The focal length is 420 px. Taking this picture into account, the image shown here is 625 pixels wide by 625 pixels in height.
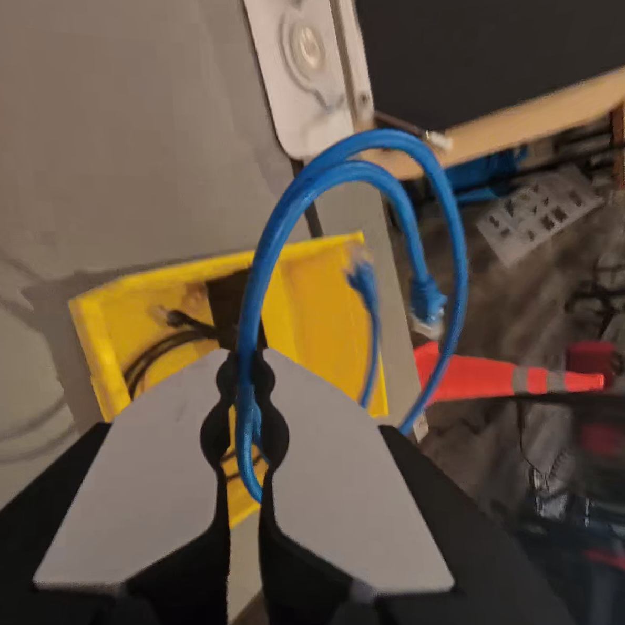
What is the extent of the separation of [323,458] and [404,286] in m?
2.032

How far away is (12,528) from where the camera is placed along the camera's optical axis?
5.9 centimetres

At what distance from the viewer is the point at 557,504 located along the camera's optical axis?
3931 millimetres

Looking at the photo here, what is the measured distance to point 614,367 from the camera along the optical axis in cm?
440.2

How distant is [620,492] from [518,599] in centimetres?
566.6

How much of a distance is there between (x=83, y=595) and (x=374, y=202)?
68.1cm

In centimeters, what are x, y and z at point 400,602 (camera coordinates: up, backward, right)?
(-4.2, -5.8, 1.3)

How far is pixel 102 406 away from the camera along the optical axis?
1.045ft

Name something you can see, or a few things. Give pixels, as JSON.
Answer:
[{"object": "blue cord", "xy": [267, 264]}]

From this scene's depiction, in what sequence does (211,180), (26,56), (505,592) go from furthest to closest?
(211,180)
(26,56)
(505,592)

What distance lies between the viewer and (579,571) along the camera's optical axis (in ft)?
7.593

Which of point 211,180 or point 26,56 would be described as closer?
point 26,56

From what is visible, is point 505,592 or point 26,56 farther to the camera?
point 26,56

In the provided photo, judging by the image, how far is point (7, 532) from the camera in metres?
0.058

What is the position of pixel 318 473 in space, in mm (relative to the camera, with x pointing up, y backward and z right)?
(-32, -79, 1)

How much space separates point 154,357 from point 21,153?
19.1 cm

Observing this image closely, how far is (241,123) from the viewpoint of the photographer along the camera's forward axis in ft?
1.648

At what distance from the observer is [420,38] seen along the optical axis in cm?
43.5
